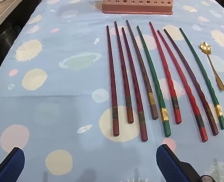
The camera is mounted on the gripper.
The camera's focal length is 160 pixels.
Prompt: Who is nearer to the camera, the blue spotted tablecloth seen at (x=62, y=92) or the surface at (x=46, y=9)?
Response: the blue spotted tablecloth seen at (x=62, y=92)

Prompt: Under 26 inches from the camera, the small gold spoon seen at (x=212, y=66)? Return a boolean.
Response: true

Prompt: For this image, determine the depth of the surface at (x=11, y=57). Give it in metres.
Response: about 0.293 metres

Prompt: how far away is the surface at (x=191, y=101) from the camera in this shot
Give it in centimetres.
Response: about 22.4 centimetres

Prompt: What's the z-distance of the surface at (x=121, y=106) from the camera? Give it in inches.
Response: about 8.8 inches

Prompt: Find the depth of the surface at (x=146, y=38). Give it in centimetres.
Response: about 30.9 centimetres

